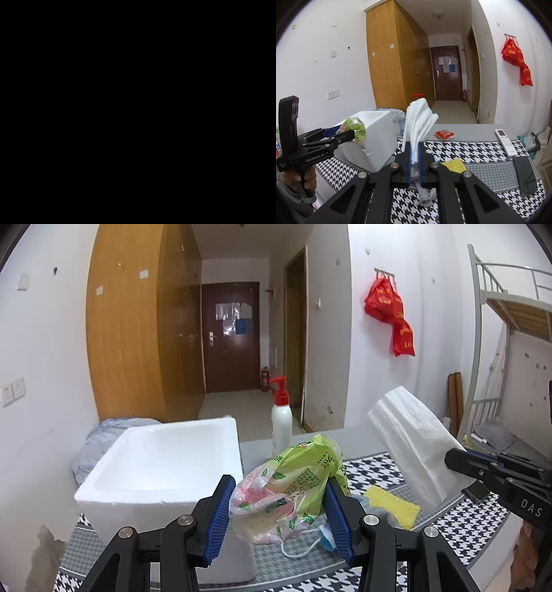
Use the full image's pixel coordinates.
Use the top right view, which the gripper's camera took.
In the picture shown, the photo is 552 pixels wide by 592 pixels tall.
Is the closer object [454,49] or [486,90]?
[486,90]

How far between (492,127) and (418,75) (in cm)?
192.1

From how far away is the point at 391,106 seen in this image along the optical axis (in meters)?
1.677

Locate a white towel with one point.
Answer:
[419, 119]

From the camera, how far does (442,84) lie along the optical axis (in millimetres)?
3627

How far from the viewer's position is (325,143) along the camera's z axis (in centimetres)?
11.8

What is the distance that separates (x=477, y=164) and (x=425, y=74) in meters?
2.669

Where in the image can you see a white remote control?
[506, 143]

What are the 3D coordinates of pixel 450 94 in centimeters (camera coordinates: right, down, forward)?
(134.3, -85.2, 367.2)

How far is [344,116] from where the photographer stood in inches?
45.83

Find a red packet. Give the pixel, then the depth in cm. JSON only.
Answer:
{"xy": [445, 134], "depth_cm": 43.3}

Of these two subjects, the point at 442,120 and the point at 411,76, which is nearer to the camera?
the point at 411,76

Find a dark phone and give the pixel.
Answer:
(525,176)

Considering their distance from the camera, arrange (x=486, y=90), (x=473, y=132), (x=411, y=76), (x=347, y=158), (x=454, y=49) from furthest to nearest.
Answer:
(x=454, y=49) → (x=411, y=76) → (x=486, y=90) → (x=473, y=132) → (x=347, y=158)

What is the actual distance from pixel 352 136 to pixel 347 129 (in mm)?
20

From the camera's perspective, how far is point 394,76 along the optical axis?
1.452 metres

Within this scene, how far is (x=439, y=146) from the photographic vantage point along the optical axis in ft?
1.316

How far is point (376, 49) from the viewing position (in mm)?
1350

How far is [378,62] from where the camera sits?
1.434m

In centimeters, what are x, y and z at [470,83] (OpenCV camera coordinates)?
(161.0, -96.4, 259.7)

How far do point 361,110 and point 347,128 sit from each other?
144.7 cm
